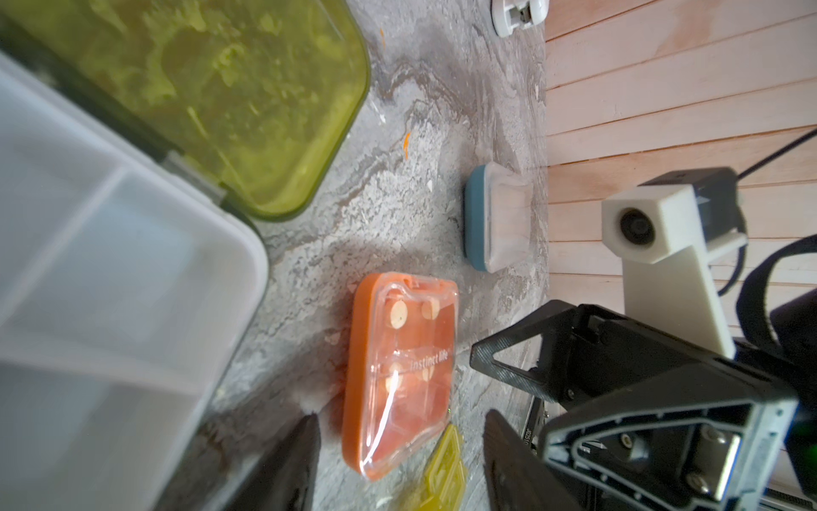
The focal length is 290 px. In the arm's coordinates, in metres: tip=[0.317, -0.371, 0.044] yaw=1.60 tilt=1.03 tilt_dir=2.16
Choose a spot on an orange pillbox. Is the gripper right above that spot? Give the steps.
Orange pillbox: at (398, 371)
Going straight down, the gripper lands at: (382, 416)
Offset right in the image ≈ 0.008 m
Offset up in the image ≈ 0.013 m
Image right, in the arm's axes = (cos(yaw), sin(yaw)) = (cos(1.60), sin(1.60)) = (-0.029, 1.000)
Image up, in the arm's axes = (-sin(yaw), cos(yaw)) = (-1.000, -0.029)
Move = offset right × image right + offset up × image up = 0.008 × (-0.029, 1.000) + 0.013 × (-1.000, -0.029) = (-0.013, 0.008) m
New position = tip + move = (0.317, -0.371) + (-0.013, 0.008) = (0.304, -0.363) m
Distance to move = √((-0.013)² + 0.008²) = 0.015 m
Lined up (within 0.02 m)? 0.015 < 0.02, so yes
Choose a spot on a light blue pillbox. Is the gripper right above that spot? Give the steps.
Light blue pillbox: at (495, 216)
Going straight down, the gripper lands at: (382, 416)
Offset right in the image ≈ 0.112 m
Offset up in the image ≈ 0.079 m
Image right, in the arm's axes = (cos(yaw), sin(yaw)) = (cos(1.60), sin(1.60)) = (-0.029, 1.000)
Image up, in the arm's axes = (-sin(yaw), cos(yaw)) = (-1.000, -0.029)
Move = offset right × image right + offset up × image up = 0.112 × (-0.029, 1.000) + 0.079 × (-1.000, -0.029) = (-0.082, 0.110) m
New position = tip + move = (0.317, -0.371) + (-0.082, 0.110) = (0.235, -0.261) m
Distance to move = √((-0.082)² + 0.110²) = 0.137 m
Lined up (within 0.02 m)? 0.137 ≥ 0.02, so no
